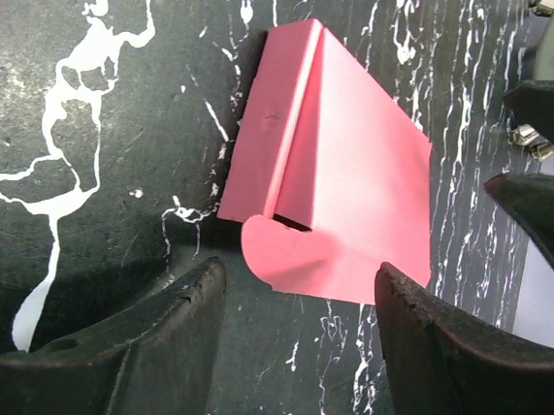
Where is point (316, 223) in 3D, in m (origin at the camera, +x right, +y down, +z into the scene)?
(0.014, 0.006, 0.147)

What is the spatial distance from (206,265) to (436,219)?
253 mm

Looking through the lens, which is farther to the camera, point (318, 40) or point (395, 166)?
point (395, 166)

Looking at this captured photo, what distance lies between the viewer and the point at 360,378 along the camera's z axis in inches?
10.88

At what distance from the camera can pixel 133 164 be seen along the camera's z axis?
138 mm

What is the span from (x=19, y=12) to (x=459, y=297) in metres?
0.424

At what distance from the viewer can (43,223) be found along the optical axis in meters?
0.121

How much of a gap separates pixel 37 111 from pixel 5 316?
2.21 inches

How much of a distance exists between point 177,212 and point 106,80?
4.9 cm

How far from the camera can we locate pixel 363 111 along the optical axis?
7.06 inches

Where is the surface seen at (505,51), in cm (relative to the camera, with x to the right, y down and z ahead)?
(23.9, -16.3, 42.4)

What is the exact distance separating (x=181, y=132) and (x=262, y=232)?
4.8 cm

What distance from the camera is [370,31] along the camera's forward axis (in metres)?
0.230

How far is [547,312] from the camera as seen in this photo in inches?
25.68

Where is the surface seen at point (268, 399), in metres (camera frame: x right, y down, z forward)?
(-0.004, 0.095, 0.205)

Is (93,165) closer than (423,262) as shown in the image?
Yes

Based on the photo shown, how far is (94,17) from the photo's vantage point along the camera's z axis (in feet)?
0.406

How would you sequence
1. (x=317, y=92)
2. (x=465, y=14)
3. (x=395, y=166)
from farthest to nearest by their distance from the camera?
(x=465, y=14)
(x=395, y=166)
(x=317, y=92)

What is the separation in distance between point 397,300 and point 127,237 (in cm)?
8.8

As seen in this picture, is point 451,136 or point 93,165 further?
point 451,136

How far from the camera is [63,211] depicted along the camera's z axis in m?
0.124

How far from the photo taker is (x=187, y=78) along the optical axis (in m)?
0.149

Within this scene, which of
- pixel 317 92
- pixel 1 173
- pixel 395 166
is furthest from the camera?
pixel 395 166
